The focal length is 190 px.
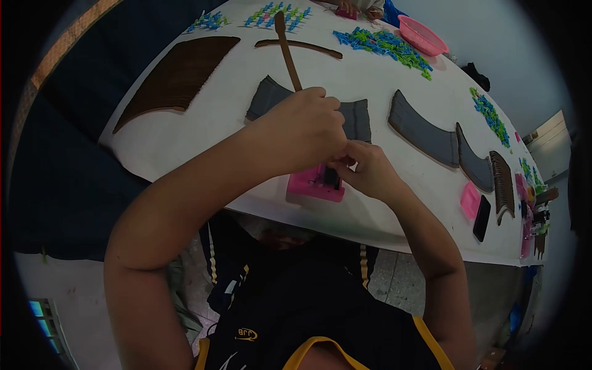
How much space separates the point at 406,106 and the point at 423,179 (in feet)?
0.771

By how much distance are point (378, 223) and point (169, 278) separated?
117.4 cm

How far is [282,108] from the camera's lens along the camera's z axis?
18.6 centimetres

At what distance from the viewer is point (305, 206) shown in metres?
0.382

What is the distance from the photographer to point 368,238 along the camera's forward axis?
0.411 metres

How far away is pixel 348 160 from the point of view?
339mm

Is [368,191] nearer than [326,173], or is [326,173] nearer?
[368,191]

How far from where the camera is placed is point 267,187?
38.3cm

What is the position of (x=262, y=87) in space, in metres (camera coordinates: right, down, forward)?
(-0.085, -0.259, 0.440)

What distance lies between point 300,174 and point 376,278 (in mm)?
1037

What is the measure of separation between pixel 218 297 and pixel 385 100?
2.469ft

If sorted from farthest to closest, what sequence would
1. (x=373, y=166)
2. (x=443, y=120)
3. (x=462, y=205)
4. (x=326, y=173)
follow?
(x=443, y=120)
(x=462, y=205)
(x=326, y=173)
(x=373, y=166)

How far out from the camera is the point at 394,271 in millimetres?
1037

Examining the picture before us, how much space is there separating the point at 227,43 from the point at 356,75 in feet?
1.486

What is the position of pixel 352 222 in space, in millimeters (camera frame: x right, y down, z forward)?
(124, 77, 393)

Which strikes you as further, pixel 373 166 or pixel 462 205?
pixel 462 205

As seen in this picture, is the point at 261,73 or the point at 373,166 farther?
the point at 261,73

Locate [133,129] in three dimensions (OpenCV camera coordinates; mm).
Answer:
(-466, -165, 373)

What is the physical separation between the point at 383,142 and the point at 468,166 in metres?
0.383

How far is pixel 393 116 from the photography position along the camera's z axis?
460 mm

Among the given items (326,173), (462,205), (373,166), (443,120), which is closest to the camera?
(373,166)

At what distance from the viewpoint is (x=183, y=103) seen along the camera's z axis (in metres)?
0.402

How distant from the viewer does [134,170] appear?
37.9 cm
